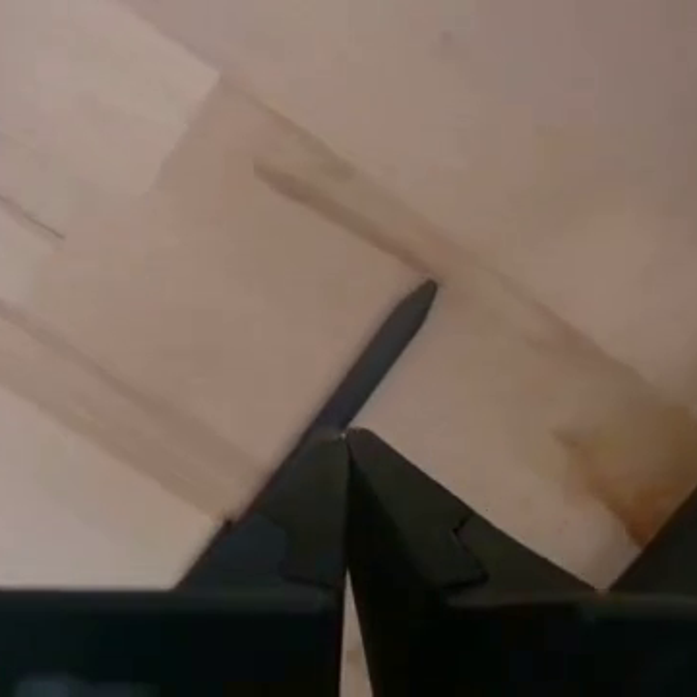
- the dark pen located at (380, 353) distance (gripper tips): 9.9 cm
